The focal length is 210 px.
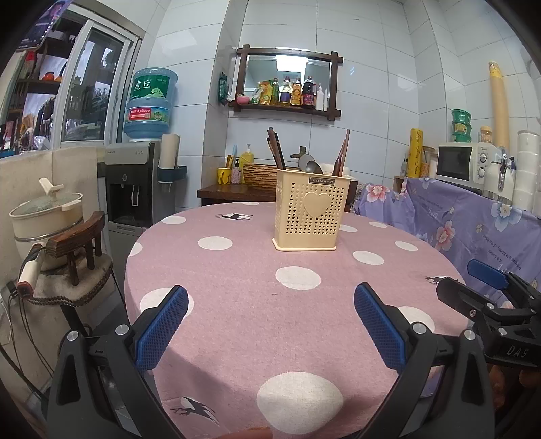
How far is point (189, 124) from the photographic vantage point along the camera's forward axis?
0.978 meters

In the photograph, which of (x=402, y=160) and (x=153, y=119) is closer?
(x=153, y=119)

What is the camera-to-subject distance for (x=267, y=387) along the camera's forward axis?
0.438 feet

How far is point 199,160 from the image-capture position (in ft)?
3.404

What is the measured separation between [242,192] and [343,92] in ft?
3.439

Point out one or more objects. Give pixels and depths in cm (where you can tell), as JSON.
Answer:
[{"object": "round pink polka-dot table", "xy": [237, 304], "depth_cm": 23.9}, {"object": "water dispenser", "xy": [135, 182]}, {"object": "microwave", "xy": [463, 162]}, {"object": "metal spoon", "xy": [313, 165], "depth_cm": 41.3}, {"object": "pot", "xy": [47, 216]}, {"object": "cream perforated utensil holder", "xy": [311, 209], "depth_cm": 38.5}]

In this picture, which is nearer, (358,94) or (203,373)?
(203,373)

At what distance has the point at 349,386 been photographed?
13.2 cm

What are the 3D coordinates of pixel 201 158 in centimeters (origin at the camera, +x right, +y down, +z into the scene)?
(-37.4, -36.5, 103.4)

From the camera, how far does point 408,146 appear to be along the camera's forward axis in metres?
1.268

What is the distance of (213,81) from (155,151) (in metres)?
0.528

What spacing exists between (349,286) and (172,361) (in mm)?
260

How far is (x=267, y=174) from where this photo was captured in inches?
39.99

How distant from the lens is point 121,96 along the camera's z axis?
78.1 centimetres

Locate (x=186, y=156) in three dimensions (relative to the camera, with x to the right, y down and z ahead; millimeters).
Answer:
(-465, -389, 1033)

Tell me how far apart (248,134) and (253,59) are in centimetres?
62.8

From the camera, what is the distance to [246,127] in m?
1.338

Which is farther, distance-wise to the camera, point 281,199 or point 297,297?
point 281,199
